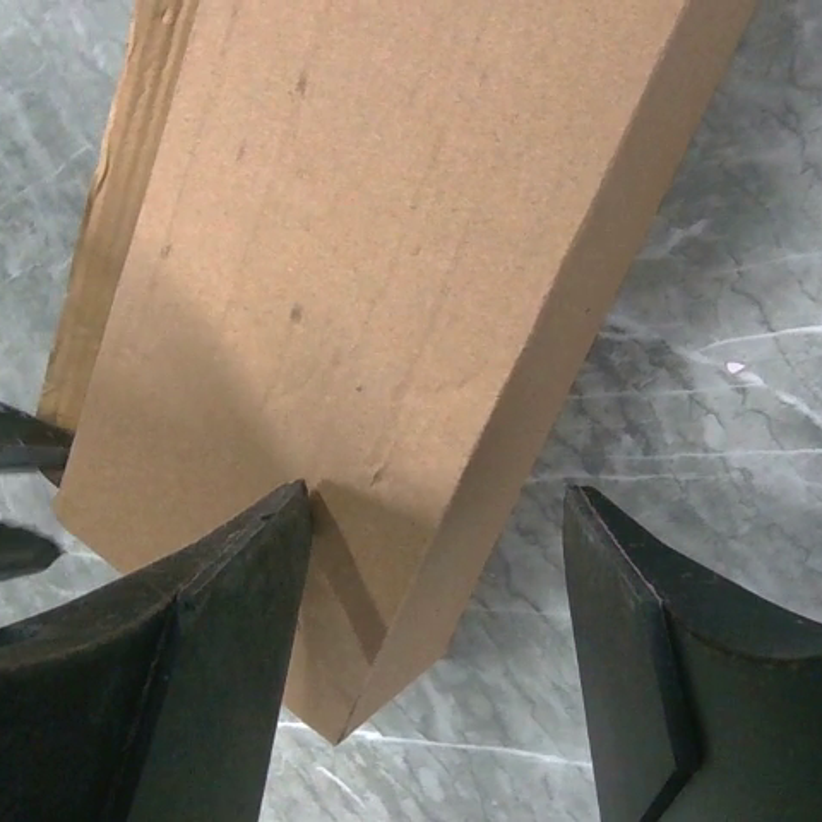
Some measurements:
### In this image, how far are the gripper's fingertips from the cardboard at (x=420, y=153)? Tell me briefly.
The straight-line distance between the gripper tips and the cardboard at (x=420, y=153) is 6.6 cm.

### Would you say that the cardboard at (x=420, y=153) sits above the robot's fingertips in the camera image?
Yes.

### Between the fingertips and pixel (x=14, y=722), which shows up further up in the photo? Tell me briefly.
The fingertips are further up in the photo.

